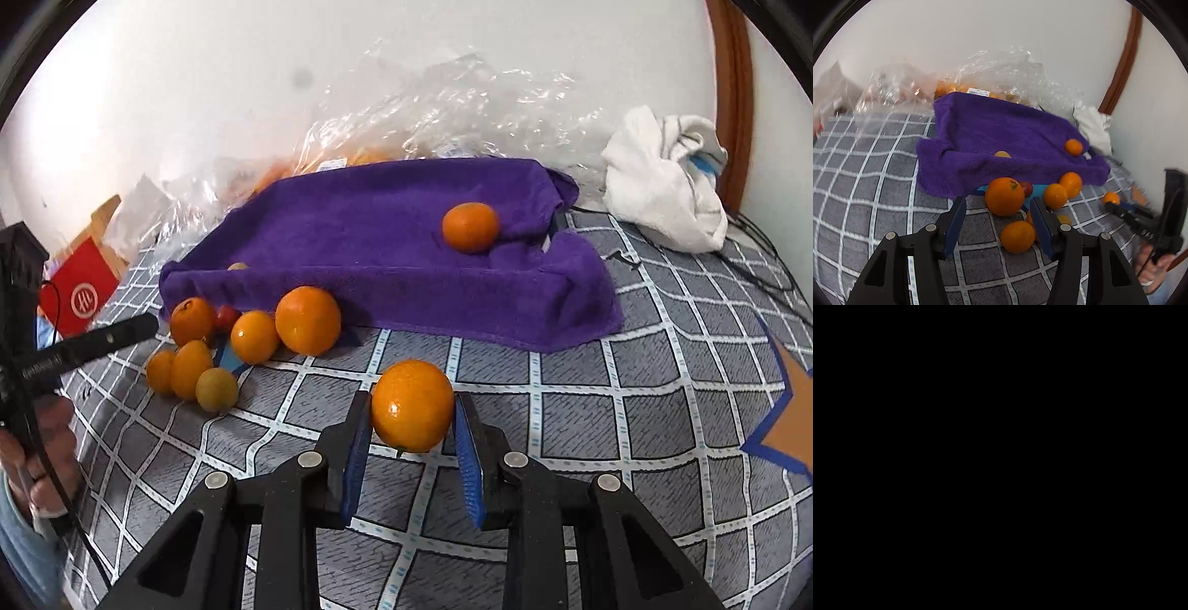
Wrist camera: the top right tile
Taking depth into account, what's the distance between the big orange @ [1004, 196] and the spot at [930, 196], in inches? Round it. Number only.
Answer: 3
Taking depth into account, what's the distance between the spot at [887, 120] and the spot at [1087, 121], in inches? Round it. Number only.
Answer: 21
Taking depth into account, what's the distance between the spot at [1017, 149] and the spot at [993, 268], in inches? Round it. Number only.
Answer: 7
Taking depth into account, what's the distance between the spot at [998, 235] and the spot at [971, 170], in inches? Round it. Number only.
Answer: 3
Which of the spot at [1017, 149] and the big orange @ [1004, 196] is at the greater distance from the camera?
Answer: spot at [1017, 149]
